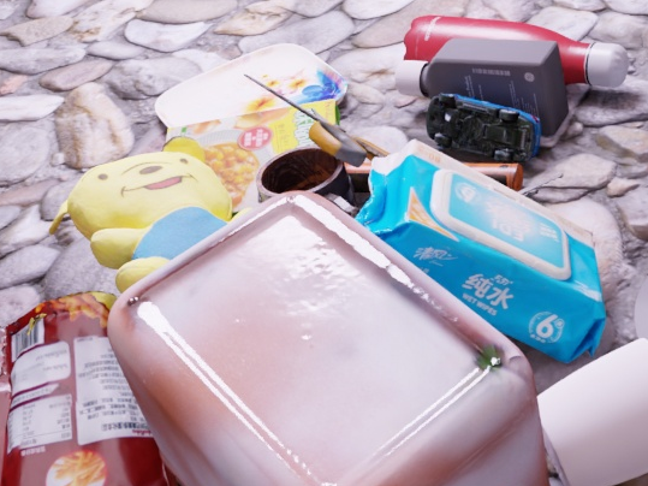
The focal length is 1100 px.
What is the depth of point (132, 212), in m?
0.841
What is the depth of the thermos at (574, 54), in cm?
114.2
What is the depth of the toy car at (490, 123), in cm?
106.4
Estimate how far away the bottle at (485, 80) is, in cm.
110.4
